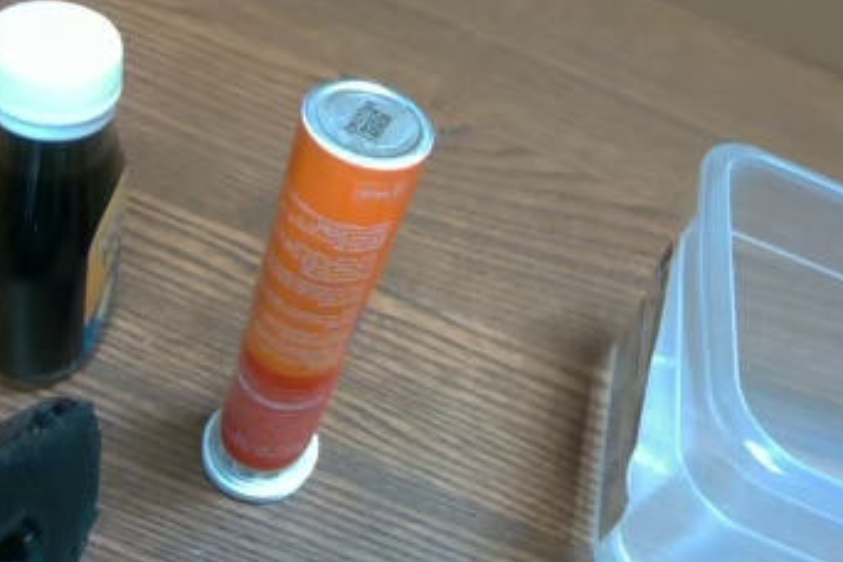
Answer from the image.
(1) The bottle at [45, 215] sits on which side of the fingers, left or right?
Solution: left
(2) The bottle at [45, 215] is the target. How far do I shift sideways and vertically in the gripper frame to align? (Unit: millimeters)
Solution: left: 104 mm, down: 23 mm
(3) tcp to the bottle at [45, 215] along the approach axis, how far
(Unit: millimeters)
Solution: 96 mm
